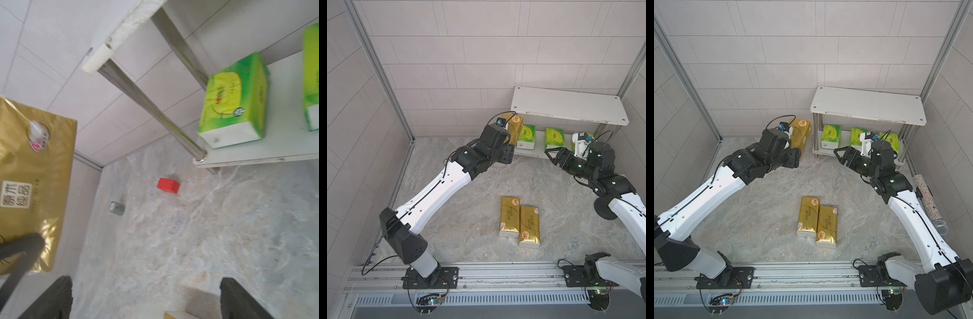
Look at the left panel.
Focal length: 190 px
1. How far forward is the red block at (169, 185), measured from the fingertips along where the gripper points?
About 39 centimeters along the axis.
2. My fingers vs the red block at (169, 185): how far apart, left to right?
For the red block at (169, 185): 6 centimeters to the right.
